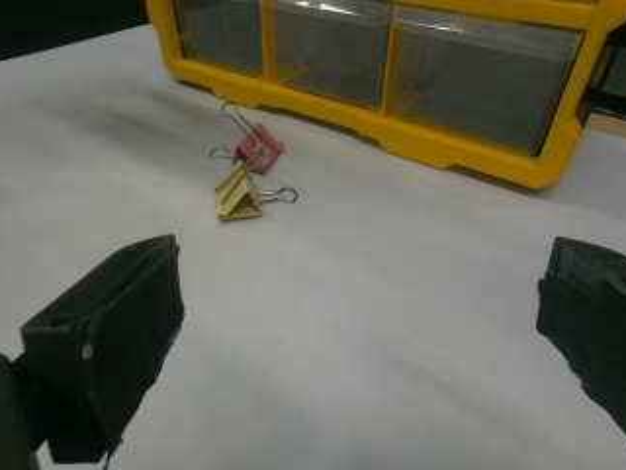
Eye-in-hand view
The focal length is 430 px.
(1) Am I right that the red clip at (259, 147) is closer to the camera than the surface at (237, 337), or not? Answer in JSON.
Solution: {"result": false}
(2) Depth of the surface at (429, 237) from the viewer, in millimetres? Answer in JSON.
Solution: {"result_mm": 260}
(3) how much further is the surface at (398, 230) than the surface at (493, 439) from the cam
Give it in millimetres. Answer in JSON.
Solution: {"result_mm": 99}
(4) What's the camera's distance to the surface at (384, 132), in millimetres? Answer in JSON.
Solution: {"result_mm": 332}
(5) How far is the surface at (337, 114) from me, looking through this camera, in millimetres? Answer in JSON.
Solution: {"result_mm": 355}
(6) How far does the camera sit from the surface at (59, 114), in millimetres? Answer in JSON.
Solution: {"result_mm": 396}
